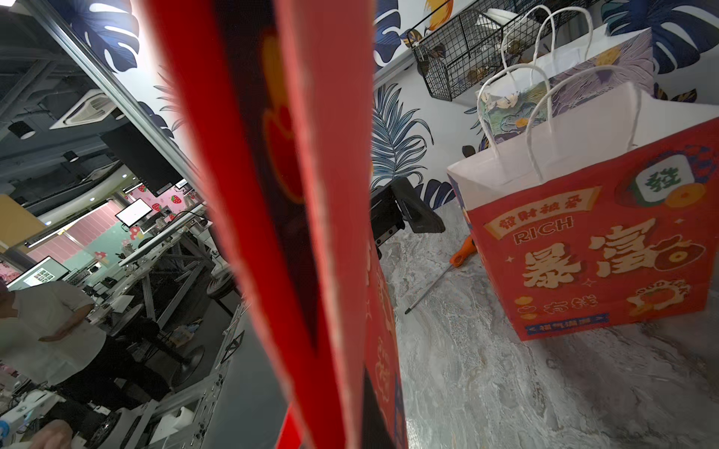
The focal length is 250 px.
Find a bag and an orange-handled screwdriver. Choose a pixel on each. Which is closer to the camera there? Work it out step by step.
Bag: at (595, 232), depth ≈ 27.8 cm
Orange-handled screwdriver: at (458, 262), depth ≈ 57.3 cm
Compare the depths: 27.8 < 57.3
Answer: bag
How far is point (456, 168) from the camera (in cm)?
37.0
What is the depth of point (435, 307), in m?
0.53
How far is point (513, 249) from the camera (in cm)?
30.6
